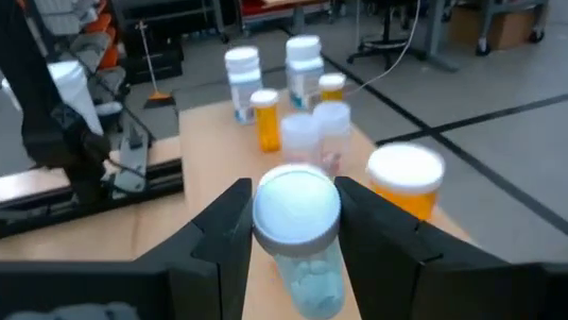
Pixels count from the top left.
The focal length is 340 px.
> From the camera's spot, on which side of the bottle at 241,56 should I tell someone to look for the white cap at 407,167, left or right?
right
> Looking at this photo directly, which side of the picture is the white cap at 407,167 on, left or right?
right
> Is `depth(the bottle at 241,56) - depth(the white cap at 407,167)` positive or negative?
positive
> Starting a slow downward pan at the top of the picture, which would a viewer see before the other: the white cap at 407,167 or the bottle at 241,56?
the bottle
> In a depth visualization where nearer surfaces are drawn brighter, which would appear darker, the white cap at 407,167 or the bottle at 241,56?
the bottle
